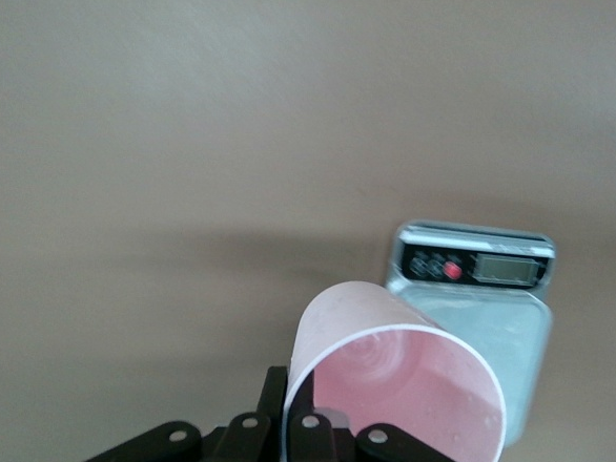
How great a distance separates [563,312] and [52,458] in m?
0.480

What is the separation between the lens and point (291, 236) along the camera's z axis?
33.0cm

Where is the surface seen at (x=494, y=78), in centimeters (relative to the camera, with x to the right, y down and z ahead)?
(15.0, -12.3, 32.4)

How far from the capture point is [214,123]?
30.3cm

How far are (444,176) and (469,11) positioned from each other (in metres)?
0.127

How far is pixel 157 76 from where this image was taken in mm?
290

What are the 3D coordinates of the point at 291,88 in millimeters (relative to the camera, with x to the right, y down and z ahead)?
(-12, -106, 305)

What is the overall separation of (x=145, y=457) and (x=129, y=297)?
0.245 m

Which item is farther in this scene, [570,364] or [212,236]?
[570,364]

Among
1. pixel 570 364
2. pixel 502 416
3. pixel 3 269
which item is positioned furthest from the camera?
pixel 570 364

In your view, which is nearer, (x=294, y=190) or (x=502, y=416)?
(x=502, y=416)

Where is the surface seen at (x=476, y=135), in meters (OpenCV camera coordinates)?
(0.139, -0.078, 0.333)

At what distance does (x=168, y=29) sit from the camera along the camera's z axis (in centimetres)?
28.5

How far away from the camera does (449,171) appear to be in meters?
0.336

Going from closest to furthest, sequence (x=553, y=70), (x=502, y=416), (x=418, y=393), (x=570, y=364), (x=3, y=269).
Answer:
1. (x=502, y=416)
2. (x=418, y=393)
3. (x=3, y=269)
4. (x=553, y=70)
5. (x=570, y=364)

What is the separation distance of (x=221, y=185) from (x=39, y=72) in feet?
0.463

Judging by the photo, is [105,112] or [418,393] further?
[105,112]

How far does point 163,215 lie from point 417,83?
22.2 cm

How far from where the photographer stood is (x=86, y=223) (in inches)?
12.05

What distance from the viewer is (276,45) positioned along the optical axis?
297mm

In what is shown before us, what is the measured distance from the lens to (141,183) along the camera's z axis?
30.5 cm

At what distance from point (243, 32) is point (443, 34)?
151mm

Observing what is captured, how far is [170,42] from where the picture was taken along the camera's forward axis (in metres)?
0.287
